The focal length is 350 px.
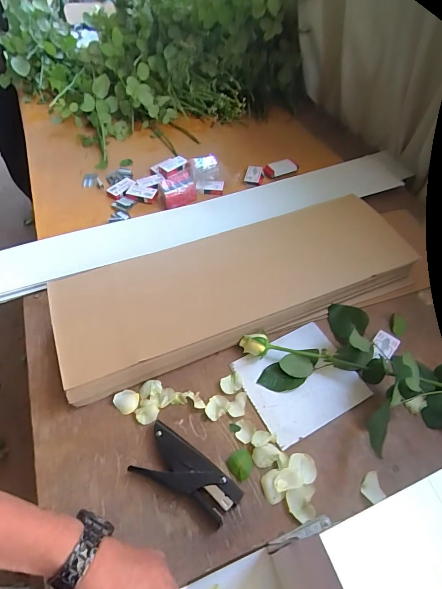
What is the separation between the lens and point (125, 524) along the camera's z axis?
0.438m

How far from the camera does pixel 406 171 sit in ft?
2.871

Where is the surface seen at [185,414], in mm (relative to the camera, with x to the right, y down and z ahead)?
(-54, 183, 525)

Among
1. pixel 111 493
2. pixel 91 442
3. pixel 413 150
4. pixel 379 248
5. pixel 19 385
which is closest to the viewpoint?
pixel 111 493

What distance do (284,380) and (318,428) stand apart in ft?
0.281

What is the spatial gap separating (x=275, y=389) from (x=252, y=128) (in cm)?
85.5

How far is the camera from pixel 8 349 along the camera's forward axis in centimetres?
139.4

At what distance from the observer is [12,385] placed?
4.364ft

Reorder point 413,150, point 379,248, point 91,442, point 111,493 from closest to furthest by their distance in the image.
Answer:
point 111,493
point 91,442
point 379,248
point 413,150

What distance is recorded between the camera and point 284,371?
0.551 m

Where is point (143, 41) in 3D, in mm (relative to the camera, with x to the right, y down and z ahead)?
(-233, -761, 1038)

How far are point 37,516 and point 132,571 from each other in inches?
3.91

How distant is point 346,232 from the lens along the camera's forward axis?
676 millimetres

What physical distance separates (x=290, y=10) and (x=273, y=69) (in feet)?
0.483

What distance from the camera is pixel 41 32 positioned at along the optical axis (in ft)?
3.640

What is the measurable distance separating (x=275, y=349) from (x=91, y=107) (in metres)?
0.838

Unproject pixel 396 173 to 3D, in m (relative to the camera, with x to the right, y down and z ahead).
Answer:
(0.443, -0.305, 0.871)

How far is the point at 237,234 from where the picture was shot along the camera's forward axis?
2.203 ft

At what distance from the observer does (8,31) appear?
1266 mm

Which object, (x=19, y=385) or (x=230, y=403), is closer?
(x=230, y=403)

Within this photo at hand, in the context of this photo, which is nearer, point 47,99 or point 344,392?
point 344,392

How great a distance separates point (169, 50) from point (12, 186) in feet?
4.252

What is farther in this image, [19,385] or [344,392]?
[19,385]
